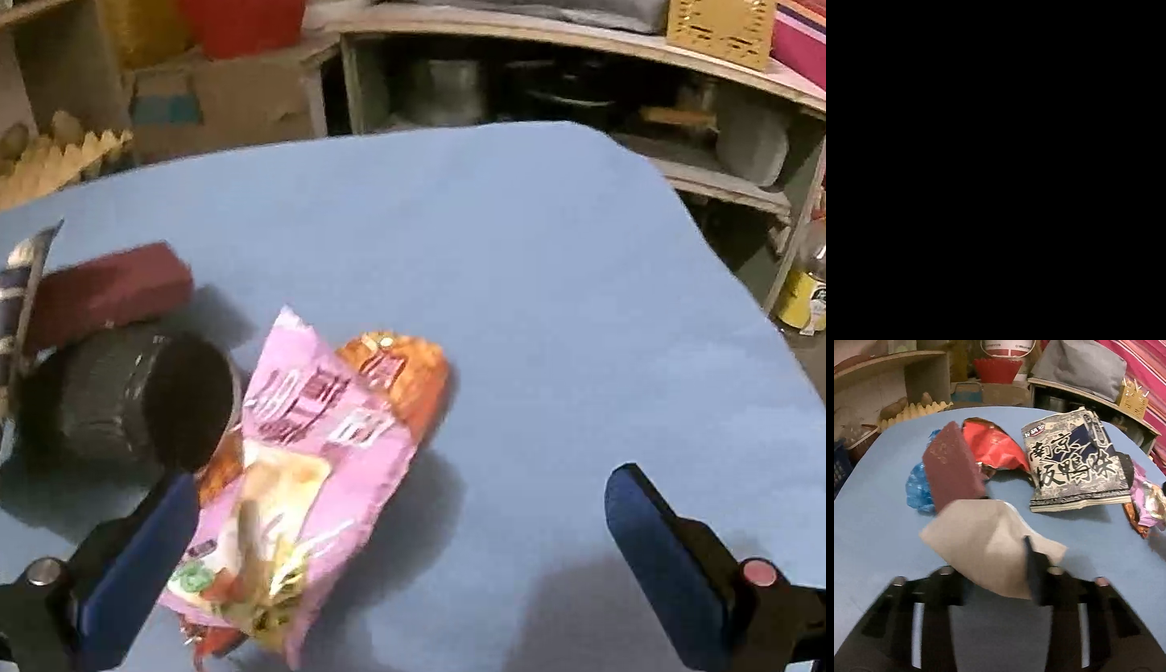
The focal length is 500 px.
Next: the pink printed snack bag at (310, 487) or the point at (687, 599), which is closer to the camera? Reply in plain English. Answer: Of the two, the pink printed snack bag at (310, 487) and the point at (687, 599), the one nearest the camera is the point at (687, 599).
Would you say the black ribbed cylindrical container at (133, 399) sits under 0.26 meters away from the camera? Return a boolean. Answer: true
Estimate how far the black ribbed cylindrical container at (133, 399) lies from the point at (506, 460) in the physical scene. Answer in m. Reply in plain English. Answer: As the crow flies, the point at (506, 460) to the black ribbed cylindrical container at (133, 399) is 0.135 meters.
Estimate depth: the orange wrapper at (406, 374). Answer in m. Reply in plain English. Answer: Along the camera's viewing axis, the orange wrapper at (406, 374) is 0.193 meters out.
